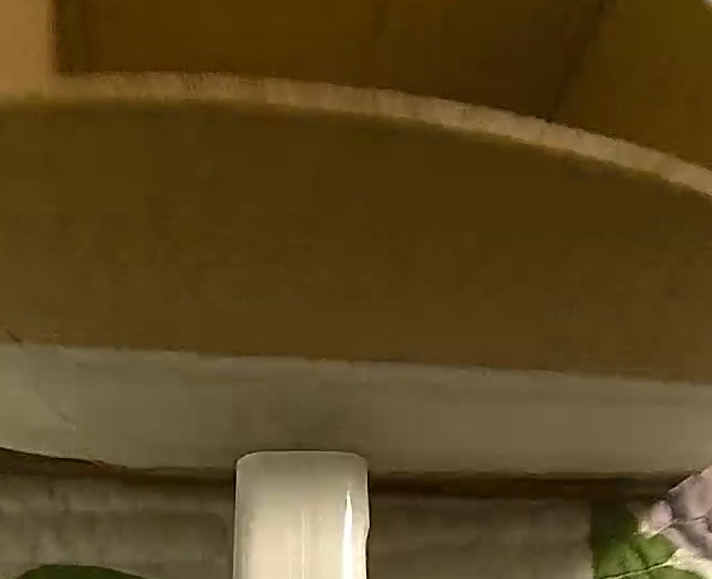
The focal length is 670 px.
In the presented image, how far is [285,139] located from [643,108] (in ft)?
0.616

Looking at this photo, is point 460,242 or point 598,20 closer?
point 460,242

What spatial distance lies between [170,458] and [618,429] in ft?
0.314

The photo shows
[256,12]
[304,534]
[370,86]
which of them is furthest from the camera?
[370,86]

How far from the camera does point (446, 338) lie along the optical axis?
109mm

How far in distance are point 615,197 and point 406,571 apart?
0.103 meters

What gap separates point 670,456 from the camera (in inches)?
5.92

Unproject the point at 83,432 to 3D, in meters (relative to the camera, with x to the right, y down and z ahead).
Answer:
(-0.053, 0.026, 0.122)

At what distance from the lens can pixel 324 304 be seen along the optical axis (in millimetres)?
102

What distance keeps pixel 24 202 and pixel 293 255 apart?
3.8 cm

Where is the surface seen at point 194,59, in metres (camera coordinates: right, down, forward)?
(-0.063, -0.098, 0.261)

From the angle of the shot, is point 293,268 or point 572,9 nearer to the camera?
point 293,268

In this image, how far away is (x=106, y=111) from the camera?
0.076 meters

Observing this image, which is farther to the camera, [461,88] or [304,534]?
[461,88]

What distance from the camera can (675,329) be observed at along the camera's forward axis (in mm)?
111

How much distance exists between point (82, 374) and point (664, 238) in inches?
3.84

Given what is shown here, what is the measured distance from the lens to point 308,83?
27.6cm

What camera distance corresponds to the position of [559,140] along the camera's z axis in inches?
3.41

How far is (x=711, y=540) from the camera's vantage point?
0.529ft

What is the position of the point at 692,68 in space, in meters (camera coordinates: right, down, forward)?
(0.109, -0.079, 0.195)

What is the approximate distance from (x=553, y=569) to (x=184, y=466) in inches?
3.77

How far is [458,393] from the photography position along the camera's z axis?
4.72 inches

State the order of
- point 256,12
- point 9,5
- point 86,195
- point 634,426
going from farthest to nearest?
point 256,12
point 9,5
point 634,426
point 86,195
